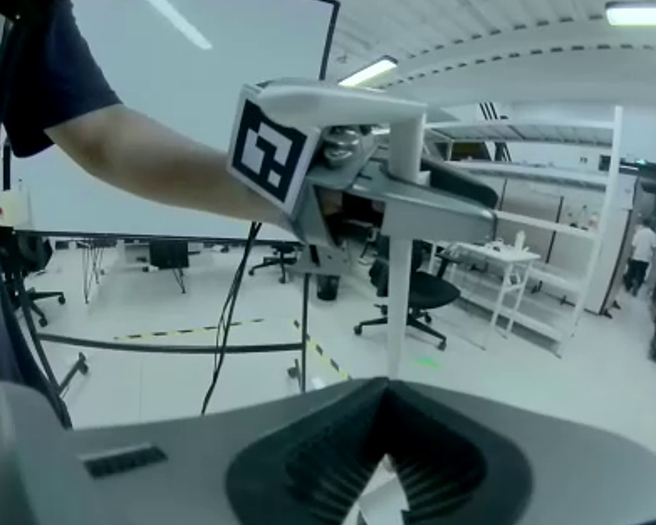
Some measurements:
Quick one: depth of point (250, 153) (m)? Looks like 0.17m.
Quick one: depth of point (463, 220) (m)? Looks like 0.15m.
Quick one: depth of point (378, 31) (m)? Looks like 2.20m.
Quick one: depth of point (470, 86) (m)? Looks like 2.45m.
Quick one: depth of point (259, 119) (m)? Looks like 0.15m.
